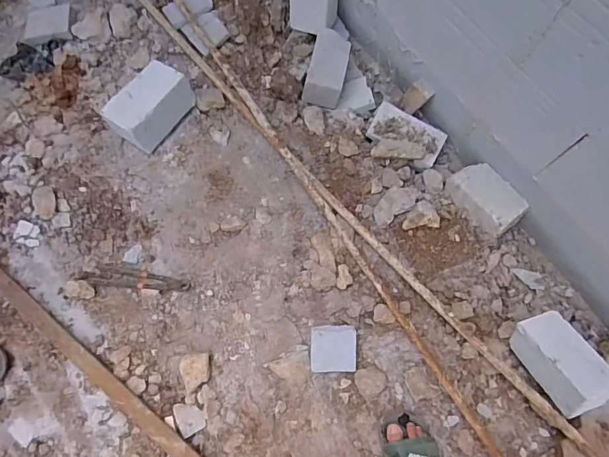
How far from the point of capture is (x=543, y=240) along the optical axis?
3.631 ft

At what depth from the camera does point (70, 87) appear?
1.214 meters

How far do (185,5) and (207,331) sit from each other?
3.011ft

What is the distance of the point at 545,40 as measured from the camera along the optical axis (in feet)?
2.538

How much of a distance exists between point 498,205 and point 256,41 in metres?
0.836

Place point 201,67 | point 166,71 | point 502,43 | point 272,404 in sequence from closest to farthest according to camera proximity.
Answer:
point 502,43
point 272,404
point 166,71
point 201,67

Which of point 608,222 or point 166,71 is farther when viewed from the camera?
point 166,71

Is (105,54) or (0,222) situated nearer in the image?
(0,222)

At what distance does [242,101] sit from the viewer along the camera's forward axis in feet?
3.782

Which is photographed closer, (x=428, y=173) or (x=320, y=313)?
(x=320, y=313)

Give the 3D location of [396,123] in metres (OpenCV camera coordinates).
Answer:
(0.248, -0.282, 1.154)

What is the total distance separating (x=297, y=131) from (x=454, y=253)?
0.528 meters

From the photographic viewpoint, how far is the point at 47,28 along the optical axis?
49.31 inches

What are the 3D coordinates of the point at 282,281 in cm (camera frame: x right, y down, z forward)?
(-5.3, 12.7, 102.0)

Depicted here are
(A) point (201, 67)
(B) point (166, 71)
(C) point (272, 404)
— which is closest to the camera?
(C) point (272, 404)

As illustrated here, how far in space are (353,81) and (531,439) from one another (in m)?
1.015

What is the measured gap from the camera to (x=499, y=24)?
844 mm

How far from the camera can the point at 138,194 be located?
1.097 metres

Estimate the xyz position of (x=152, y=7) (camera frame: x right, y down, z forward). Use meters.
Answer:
(-0.448, -0.650, 1.260)

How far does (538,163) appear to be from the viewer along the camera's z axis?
95.3 centimetres

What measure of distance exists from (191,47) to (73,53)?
0.350 meters

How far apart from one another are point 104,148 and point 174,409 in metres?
0.680

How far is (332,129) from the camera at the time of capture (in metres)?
1.133
